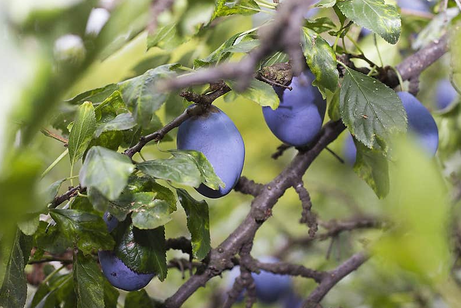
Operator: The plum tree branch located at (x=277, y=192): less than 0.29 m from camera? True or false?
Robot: False.
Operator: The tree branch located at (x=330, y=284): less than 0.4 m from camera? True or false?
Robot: False.
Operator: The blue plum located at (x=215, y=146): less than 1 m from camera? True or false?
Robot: True.
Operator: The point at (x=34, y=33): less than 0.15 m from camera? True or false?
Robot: False.
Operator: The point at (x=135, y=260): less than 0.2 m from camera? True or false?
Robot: False.
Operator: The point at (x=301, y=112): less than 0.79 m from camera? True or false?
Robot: True.
